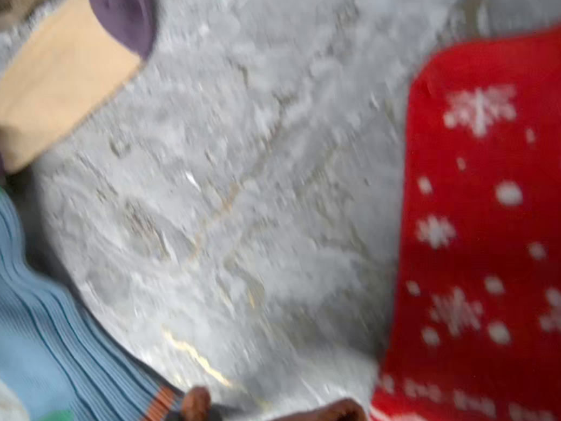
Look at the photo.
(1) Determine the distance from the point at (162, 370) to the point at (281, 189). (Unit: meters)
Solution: 0.110
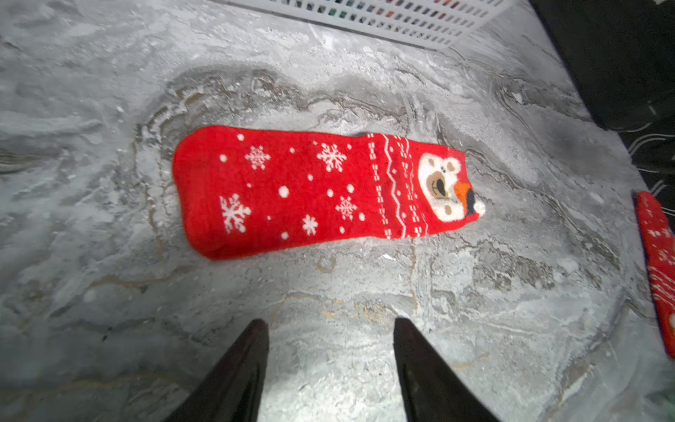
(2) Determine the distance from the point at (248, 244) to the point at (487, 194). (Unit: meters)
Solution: 0.241
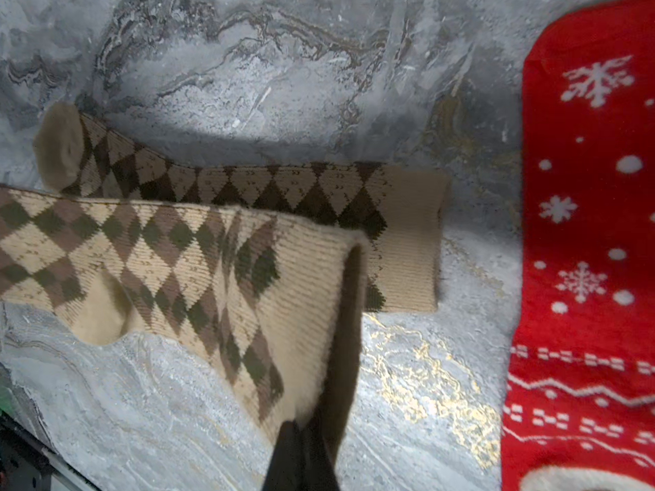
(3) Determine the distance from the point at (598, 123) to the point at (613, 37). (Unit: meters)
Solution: 0.031
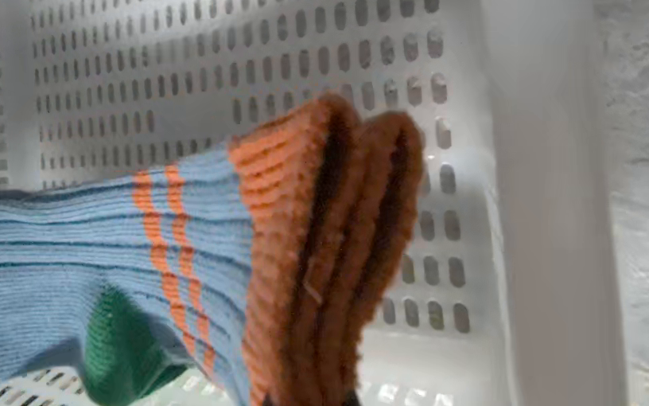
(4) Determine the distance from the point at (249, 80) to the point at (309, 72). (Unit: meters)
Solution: 0.032
